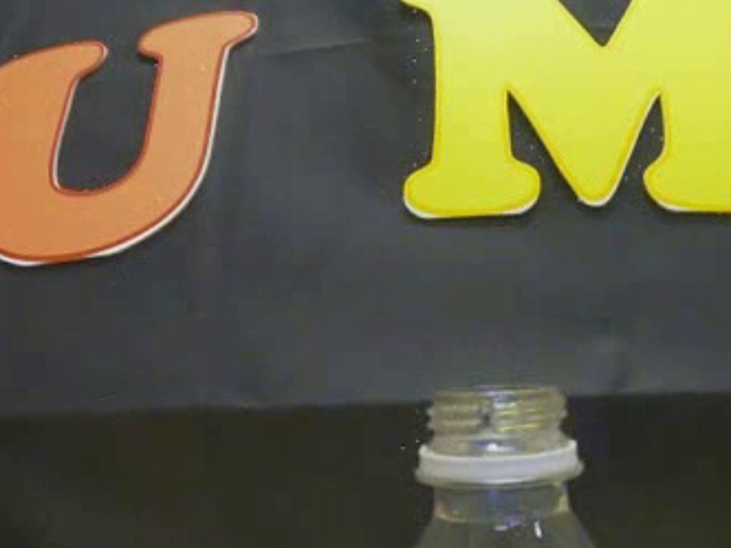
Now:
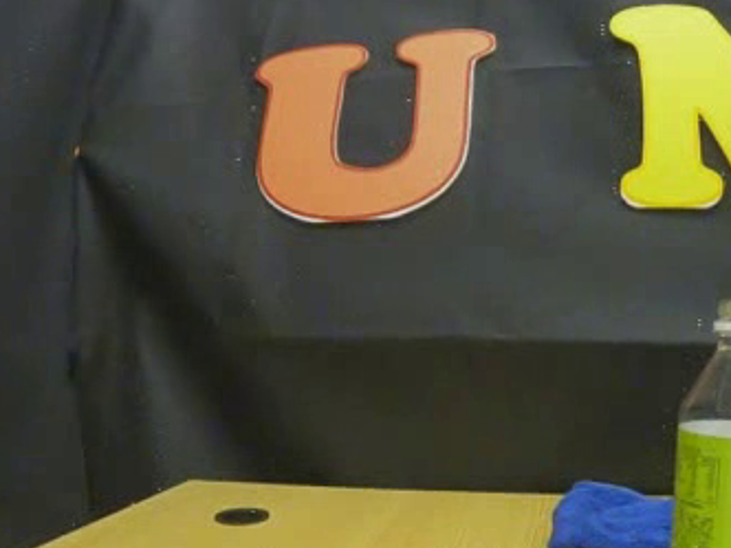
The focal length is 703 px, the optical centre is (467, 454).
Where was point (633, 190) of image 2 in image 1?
[420, 195]
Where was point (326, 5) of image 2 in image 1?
[74, 0]
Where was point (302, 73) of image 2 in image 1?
[31, 80]
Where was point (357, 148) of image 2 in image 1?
[81, 166]
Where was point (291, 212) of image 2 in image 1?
[1, 253]
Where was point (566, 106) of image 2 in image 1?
[339, 94]
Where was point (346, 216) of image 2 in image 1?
[63, 254]
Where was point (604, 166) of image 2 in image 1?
[384, 166]
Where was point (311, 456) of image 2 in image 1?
out of view
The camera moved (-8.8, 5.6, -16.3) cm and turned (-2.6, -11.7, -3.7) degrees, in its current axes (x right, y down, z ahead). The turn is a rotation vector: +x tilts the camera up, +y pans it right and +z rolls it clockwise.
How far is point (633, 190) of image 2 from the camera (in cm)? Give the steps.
Match in image 1: (420, 195)
Lens distortion: too large to triangulate
Estimated depth ≈ 64.8 cm
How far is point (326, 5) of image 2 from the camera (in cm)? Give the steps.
Match in image 1: (74, 0)
Lens distortion: too large to triangulate
Estimated depth ≈ 69.0 cm
